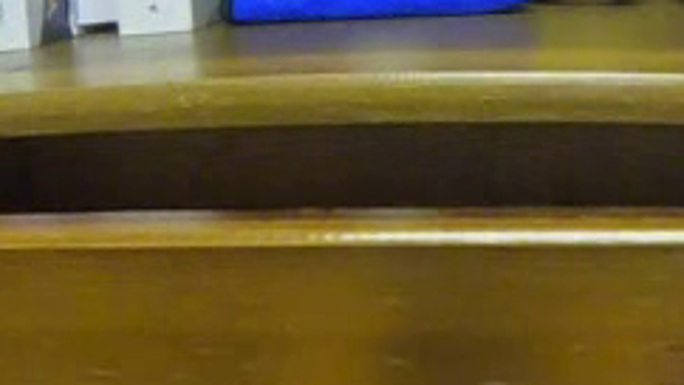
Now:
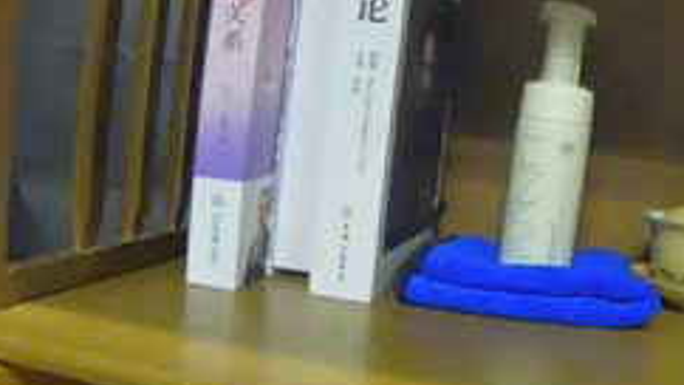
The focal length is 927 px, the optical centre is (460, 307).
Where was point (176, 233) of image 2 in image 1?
out of view
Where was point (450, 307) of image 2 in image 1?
[290, 17]
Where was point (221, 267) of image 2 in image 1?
[10, 25]
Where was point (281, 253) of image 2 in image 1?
[84, 7]
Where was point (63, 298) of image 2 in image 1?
out of view
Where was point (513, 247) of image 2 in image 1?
out of view
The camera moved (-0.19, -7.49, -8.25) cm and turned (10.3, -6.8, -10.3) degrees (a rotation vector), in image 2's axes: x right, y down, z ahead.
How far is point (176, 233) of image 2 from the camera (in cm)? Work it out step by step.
In image 1: out of view, so can't triangulate
Depth by eye ≈ 53.4 cm
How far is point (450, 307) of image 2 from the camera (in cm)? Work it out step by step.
In image 1: (290, 17)
Lens distortion: too large to triangulate
Depth by eye ≈ 48.7 cm
